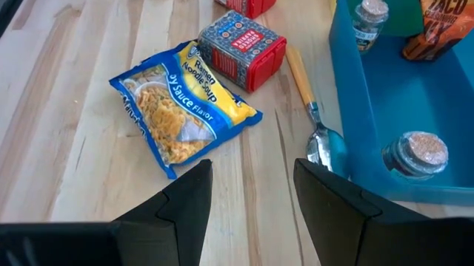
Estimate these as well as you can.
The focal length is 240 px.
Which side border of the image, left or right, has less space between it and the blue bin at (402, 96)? right
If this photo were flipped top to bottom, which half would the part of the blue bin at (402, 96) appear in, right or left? right
